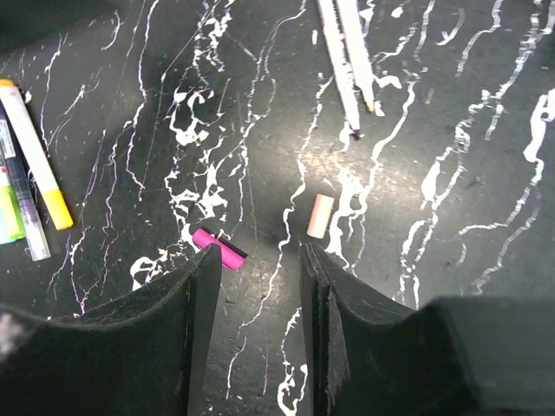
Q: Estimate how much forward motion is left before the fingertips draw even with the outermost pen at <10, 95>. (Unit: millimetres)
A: 156 mm in the pointing direction.
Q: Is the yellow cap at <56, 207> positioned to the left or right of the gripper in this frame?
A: Left, no doubt.
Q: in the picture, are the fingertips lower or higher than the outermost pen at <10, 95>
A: In the picture, the fingertips appear lower than the outermost pen at <10, 95>.
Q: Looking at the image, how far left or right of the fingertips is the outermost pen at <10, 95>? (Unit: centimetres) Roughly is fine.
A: Looks like 20 cm left.
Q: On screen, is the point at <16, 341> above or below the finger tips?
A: The point at <16, 341> appears below the finger tips in the photo.
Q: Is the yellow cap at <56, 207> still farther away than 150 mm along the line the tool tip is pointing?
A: Nope
